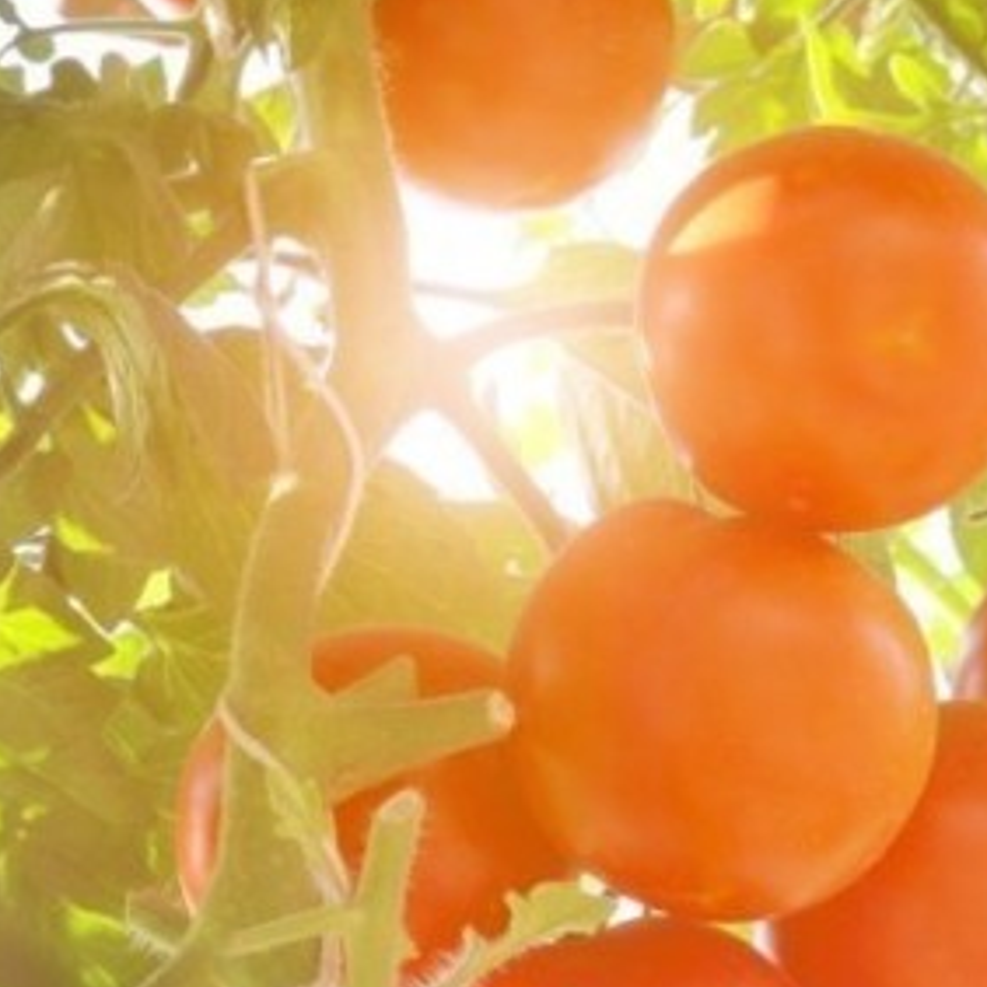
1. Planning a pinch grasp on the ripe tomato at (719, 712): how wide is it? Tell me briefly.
The physical width of the ripe tomato at (719, 712) comes out to 2.6 in.
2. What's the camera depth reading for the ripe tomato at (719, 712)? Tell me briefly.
Seen from the camera, the ripe tomato at (719, 712) lies at a depth of 29.2 in.
